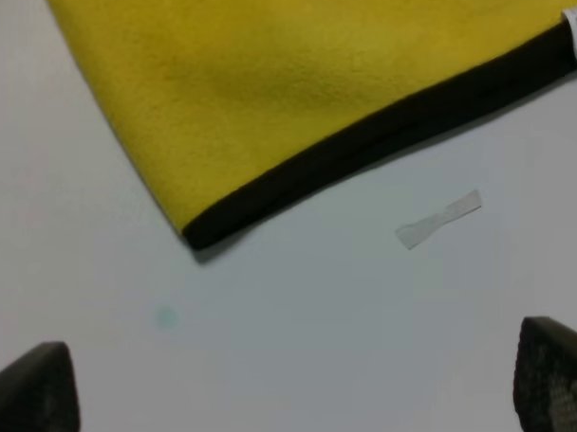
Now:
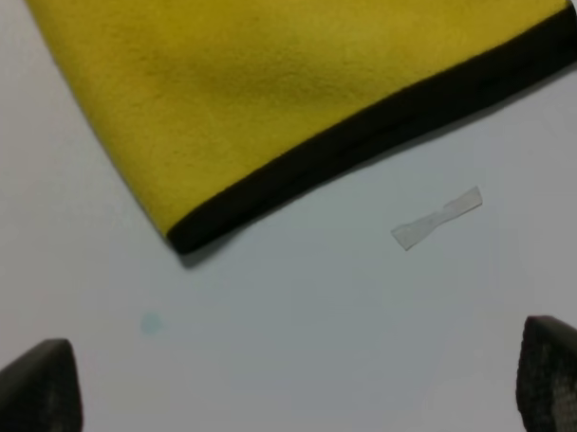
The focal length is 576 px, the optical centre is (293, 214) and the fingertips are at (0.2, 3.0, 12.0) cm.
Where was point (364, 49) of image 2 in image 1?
[371, 58]
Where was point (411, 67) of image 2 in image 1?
[415, 76]
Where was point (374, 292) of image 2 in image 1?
[378, 289]
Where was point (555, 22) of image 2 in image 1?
[551, 36]
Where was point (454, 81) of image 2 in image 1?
[455, 89]
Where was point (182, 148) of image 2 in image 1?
[198, 149]
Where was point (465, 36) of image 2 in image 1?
[466, 47]
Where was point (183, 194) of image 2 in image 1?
[199, 193]
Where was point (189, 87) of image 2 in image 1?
[205, 92]
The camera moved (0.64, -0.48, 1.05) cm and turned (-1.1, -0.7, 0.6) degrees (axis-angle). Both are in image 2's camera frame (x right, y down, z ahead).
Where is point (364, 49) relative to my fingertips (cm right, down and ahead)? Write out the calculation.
Match in image 1: (371, 58)
Lens distortion: small
Without the rotation = (371, 58) rotated by (1.1, 0.7, -0.6) degrees = (377, 45)
Shift in x = 377 - 364 = 13 px
Pixels from centre = 377 - 293 = 84 px
Depth = (focal length × move right - pixels from centre × move ahead) / shift = (576 × 0.64 - 84 × 1.05) / 13 = (368.64 - 88.2) / 13 = 280.44 / 13 = 21.6 cm
Right of the camera = (x - centre x) × depth / focal length = (364 - 293) × 21.6 / 576 = 2.7 cm
Down from the camera = (y - centre y) × depth / focal length = (49 - 214) × 21.6 / 576 = -6.2 cm
Offset = (right, down, depth) - fingertips = (2.7, -6.2, 21.6) - (0.2, 3.0, 12.0) = (2.5, -9.2, 9.6) cm
Between the fingers? no
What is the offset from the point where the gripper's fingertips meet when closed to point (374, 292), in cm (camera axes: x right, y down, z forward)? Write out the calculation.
Match in image 1: (378, 289)
Lens distortion: small
Without the rotation = (378, 289) rotated by (1.1, 0.7, -0.6) degrees = (386, 277)
Shift in y = 277 - 292 = -15 px
Pixels from centre = 277 - 214 = 63 px
Depth = (focal length × move down - pixels from centre × move ahead) / shift = (576 × (-0.48) - 63 × 1.05) / (-15) = (-276.48 - 66.15) / (-15) = -342.63 / (-15) = 22.8 cm
Right of the camera = (x - centre x) × depth / focal length = (374 - 293) × 22.8 / 576 = 3.2 cm
Down from the camera = (y - centre y) × depth / focal length = (292 - 214) × 22.8 / 576 = 3.1 cm
Offset = (right, down, depth) - fingertips = (3.2, 3.1, 22.8) - (0.2, 3.0, 12.0) = (3.0, 0.1, 10.8) cm
Between the fingers? no
